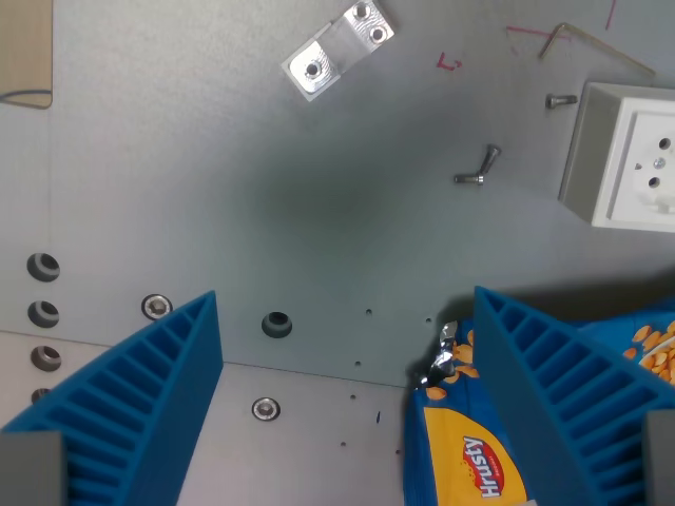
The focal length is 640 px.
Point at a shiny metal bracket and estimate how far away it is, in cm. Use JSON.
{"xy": [338, 47], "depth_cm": 27.4}
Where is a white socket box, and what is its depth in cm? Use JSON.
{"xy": [628, 158], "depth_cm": 26.9}
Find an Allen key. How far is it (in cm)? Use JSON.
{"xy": [597, 41], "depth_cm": 28.9}
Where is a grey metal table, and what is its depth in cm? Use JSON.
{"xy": [338, 211], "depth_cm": 31.8}
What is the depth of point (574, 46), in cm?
28.9
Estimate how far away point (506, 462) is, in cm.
35.0
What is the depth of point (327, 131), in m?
0.302
